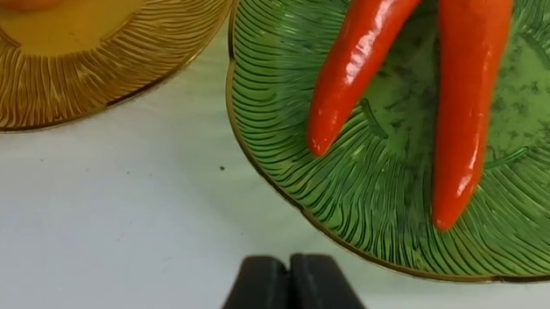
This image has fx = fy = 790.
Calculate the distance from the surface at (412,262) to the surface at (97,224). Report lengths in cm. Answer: 17.1 centimetres
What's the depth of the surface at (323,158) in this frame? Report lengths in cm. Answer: 43.6 centimetres
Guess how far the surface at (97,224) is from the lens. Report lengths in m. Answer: 0.436 metres
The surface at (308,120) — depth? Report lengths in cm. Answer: 43.6 centimetres
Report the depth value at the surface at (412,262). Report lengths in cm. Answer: 38.5 centimetres
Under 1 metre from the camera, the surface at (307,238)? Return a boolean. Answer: True
